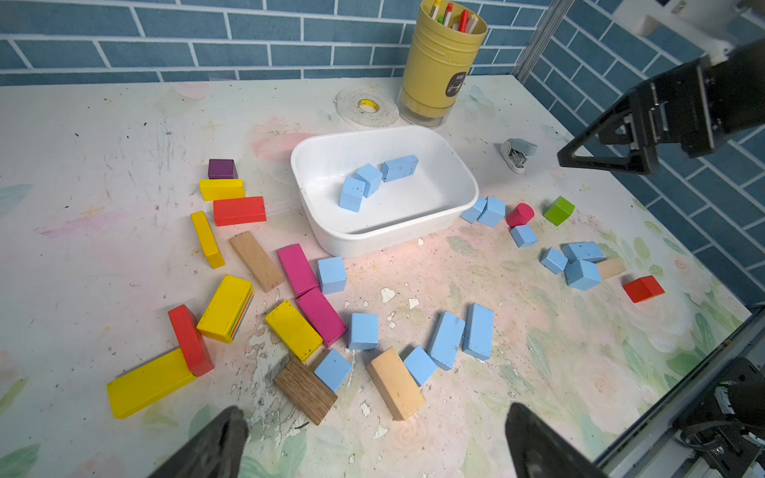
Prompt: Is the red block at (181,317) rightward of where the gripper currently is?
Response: no

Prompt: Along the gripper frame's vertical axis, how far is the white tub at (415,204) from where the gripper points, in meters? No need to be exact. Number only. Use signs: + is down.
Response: 0.04

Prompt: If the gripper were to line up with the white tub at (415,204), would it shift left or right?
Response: right

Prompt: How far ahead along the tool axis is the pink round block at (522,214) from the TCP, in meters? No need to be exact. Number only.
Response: 0.34

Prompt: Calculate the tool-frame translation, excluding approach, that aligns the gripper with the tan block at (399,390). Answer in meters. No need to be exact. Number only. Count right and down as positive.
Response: [0.03, 0.14]

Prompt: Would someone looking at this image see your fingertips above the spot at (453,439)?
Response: yes

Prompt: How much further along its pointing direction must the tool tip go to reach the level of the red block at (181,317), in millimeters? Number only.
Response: 139

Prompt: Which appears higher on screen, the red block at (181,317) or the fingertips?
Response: the red block at (181,317)

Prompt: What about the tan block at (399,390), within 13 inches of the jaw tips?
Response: yes

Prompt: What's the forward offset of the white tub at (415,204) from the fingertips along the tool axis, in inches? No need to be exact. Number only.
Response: 14

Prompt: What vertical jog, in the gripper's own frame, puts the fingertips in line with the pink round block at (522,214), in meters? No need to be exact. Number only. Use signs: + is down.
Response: 0.05

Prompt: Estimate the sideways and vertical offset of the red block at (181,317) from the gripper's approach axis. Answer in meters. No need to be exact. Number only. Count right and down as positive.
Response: [-0.18, 0.07]

